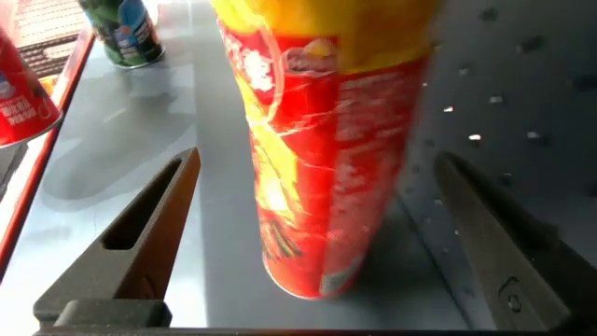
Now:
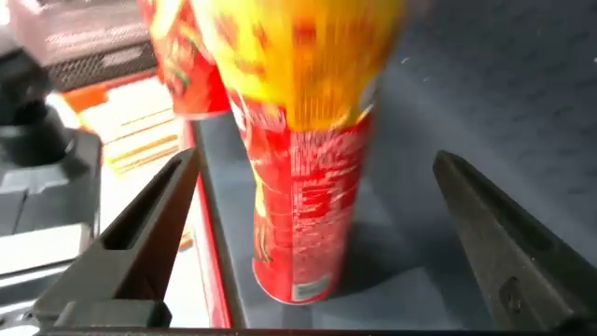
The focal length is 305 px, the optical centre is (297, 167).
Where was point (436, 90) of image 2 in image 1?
hidden
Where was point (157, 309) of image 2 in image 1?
on the gripper
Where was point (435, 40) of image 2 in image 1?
hidden
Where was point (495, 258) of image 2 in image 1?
on the gripper
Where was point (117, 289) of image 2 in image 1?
on the gripper
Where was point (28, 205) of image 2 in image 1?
out of view
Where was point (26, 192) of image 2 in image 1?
out of view
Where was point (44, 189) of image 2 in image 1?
out of view
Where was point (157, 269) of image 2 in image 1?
on the gripper
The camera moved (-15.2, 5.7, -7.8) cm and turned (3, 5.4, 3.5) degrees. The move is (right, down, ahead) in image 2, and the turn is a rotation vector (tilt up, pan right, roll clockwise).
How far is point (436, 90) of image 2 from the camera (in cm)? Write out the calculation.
Match in image 1: hidden, so can't triangulate
Estimated depth ~ 38.7 cm
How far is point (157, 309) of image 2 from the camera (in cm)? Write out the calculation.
Match in image 1: it moves with the camera, so can't triangulate
Estimated depth ~ 6.2 cm
